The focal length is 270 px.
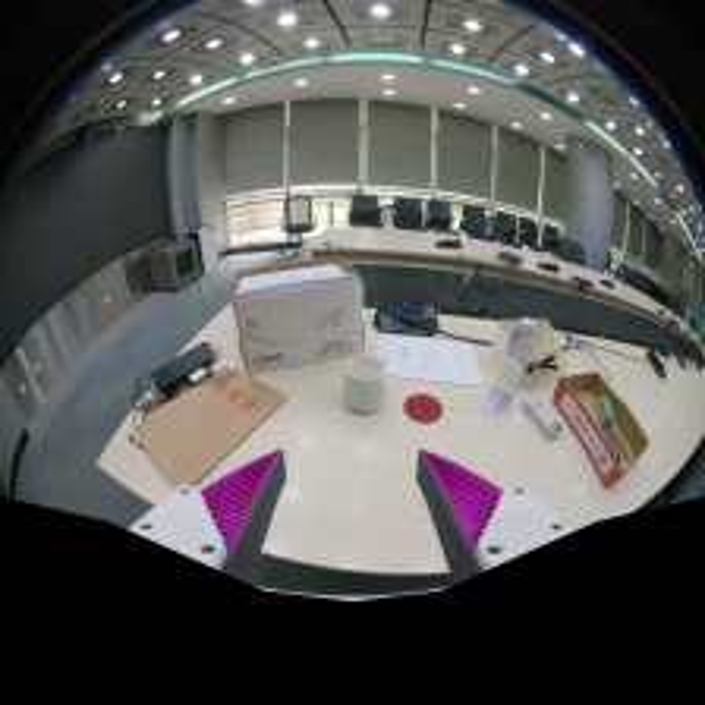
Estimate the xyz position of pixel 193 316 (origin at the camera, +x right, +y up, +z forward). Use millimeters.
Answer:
(-1810, 391, 2704)

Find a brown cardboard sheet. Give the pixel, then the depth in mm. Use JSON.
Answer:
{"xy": [212, 423], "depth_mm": 543}

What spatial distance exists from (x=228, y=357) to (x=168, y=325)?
97.54 inches

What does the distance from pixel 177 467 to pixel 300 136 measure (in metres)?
5.325

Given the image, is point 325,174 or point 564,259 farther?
point 325,174

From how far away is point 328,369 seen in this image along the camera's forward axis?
0.715 metres

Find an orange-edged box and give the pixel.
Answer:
(599,423)

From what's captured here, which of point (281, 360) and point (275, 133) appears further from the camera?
point (275, 133)

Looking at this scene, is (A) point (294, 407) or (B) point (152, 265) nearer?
(A) point (294, 407)

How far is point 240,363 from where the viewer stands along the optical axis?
28.75 inches

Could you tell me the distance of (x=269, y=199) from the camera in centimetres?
440.9

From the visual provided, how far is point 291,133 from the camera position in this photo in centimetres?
370.4

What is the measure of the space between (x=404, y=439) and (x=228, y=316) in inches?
31.05

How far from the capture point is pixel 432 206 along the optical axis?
14.405 feet

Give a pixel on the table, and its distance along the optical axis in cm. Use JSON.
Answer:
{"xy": [332, 473], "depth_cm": 46.8}

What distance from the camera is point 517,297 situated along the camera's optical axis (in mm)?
2054

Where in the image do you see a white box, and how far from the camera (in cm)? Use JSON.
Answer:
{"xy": [297, 316], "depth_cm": 63.8}

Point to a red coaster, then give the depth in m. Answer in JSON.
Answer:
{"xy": [426, 407], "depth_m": 0.606}

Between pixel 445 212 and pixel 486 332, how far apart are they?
4490mm

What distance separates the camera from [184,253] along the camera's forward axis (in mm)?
3229

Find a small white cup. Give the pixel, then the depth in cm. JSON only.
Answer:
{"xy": [366, 382], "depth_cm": 54.0}

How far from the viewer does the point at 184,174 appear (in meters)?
3.049

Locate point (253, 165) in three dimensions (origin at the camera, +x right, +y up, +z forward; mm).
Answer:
(-1873, 3448, 3971)
